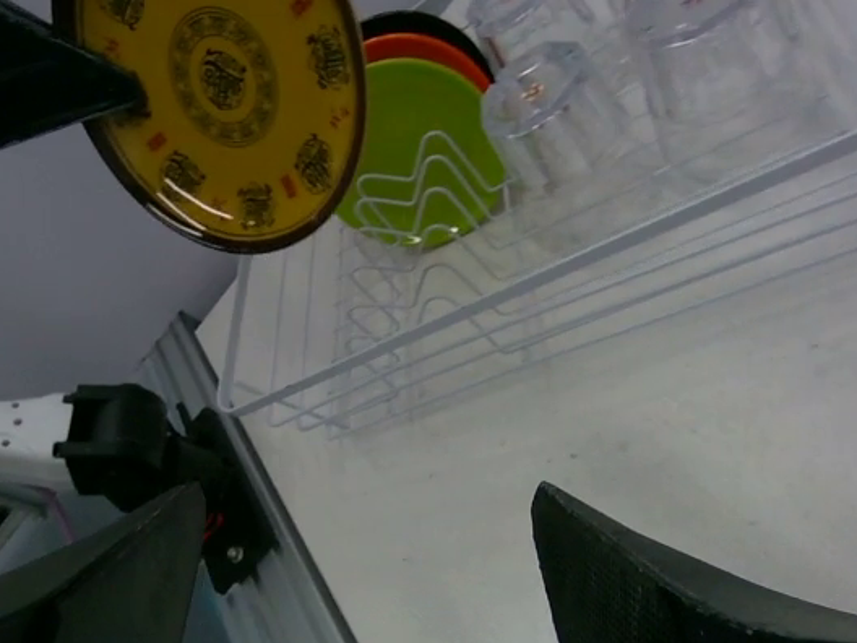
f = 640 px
The depth of the yellow plate near <239, 153> is 11 inches.
The gap between the jaw tips and the rack near <359, 328> is about 16 inches.
The z-distance from the camera to the black plate near <442, 33> is 18 inches.
To grasp the yellow plate near <239, 153>, the jaws have to slide left.
The side of the gripper that the black plate near <442, 33> is on is the right.
